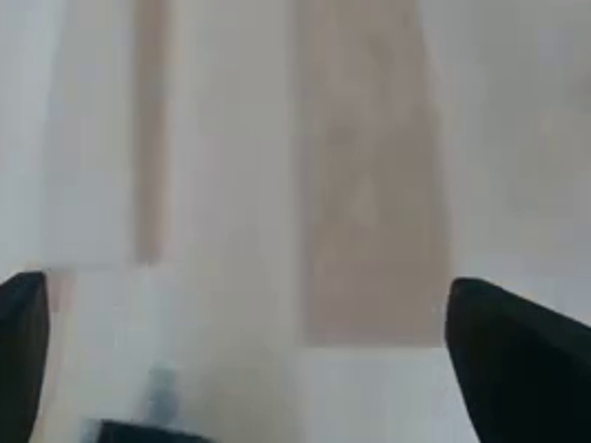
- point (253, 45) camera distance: 24.7 cm.
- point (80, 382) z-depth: 20.5 cm.
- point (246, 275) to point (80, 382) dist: 5.8 cm.
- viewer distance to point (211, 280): 21.7 cm.
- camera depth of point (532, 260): 22.0 cm.
